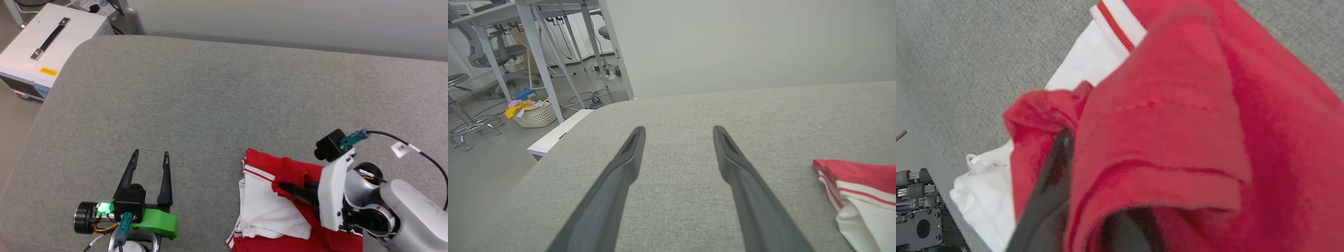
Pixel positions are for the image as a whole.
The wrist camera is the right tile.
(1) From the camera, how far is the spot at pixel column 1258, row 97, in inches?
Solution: 6.2 in.
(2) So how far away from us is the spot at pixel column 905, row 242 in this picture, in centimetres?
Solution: 45.3 cm.
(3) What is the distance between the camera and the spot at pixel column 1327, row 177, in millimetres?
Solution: 150 mm.
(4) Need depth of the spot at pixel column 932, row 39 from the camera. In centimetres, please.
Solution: 25.5 cm.
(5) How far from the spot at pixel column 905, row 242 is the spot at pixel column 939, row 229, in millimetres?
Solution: 59 mm.
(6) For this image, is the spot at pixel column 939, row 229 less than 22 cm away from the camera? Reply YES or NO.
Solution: NO.
